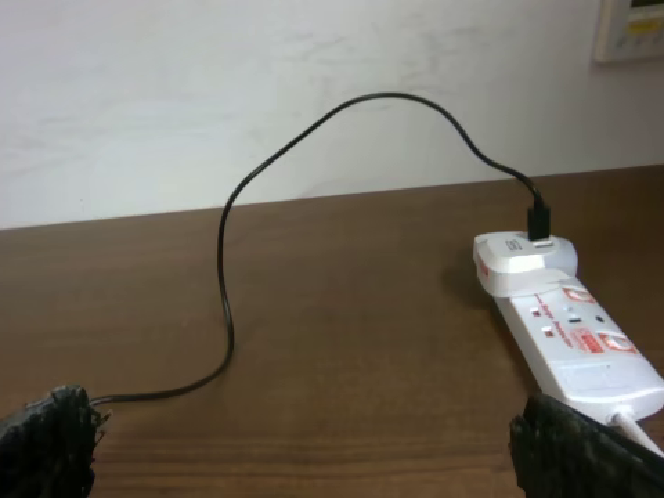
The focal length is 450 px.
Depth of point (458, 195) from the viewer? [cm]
59.8 centimeters
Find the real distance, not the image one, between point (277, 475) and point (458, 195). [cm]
43.6 centimeters
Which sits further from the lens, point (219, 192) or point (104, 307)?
Point (219, 192)
